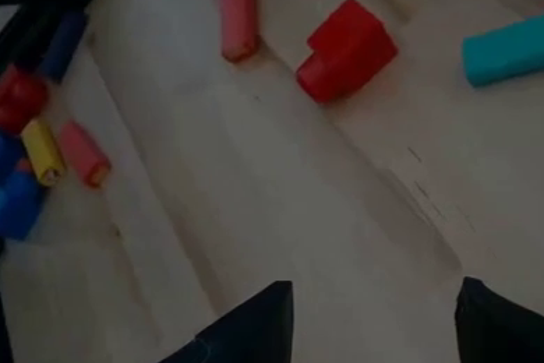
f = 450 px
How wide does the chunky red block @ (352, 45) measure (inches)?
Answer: 2.3 in.
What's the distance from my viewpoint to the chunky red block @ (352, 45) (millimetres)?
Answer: 258 mm.
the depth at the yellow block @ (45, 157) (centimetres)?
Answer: 41.2 cm.
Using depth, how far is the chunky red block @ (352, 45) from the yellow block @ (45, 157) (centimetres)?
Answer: 31.8 cm.
